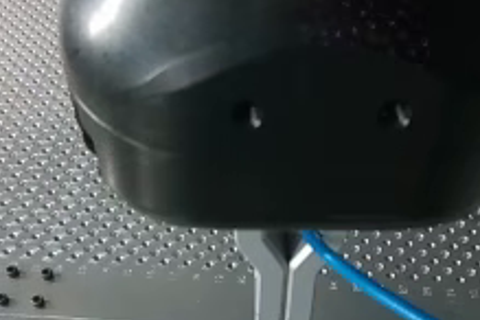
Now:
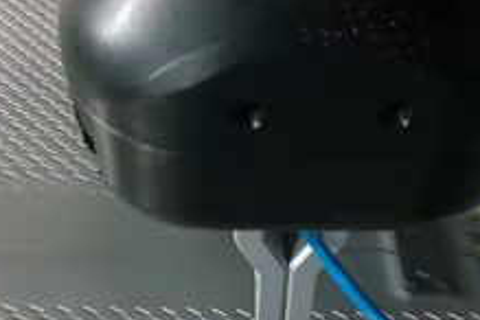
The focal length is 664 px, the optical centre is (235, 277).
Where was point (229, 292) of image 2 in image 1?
out of view
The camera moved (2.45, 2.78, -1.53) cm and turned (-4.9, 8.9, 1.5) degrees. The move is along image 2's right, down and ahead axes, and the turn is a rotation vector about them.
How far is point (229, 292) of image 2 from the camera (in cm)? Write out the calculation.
Match in image 1: out of view, so can't triangulate
Depth by eye ≈ 53.9 cm
